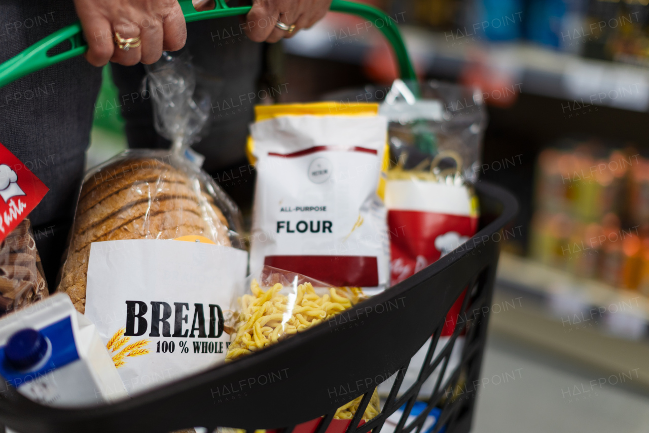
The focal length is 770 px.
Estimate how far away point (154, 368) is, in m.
0.63
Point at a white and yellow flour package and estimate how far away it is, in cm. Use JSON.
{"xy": [320, 193], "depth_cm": 73.3}
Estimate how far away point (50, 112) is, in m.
0.66
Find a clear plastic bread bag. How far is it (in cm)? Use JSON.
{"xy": [152, 182], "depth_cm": 69.2}
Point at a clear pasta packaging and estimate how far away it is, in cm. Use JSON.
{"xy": [431, 187], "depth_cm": 79.4}
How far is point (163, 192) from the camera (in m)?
0.69
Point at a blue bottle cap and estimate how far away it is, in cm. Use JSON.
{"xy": [26, 349], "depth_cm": 49.8}
